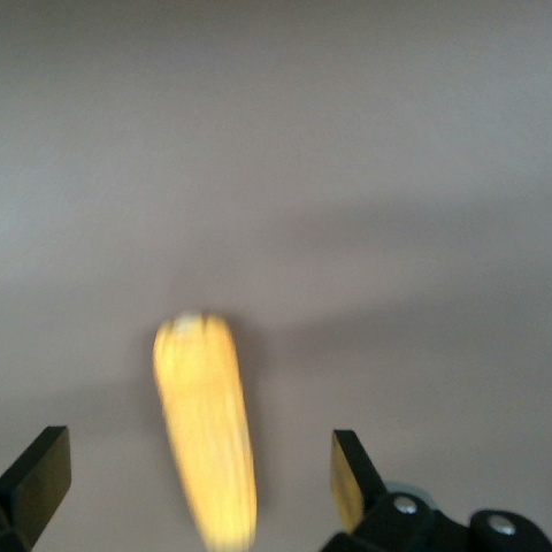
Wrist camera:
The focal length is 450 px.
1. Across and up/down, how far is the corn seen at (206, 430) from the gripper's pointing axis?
0.2 in to the left, then 1.8 in down.
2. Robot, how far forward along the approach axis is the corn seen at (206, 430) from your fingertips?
4.0 in.
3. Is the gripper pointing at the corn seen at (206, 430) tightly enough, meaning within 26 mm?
No.
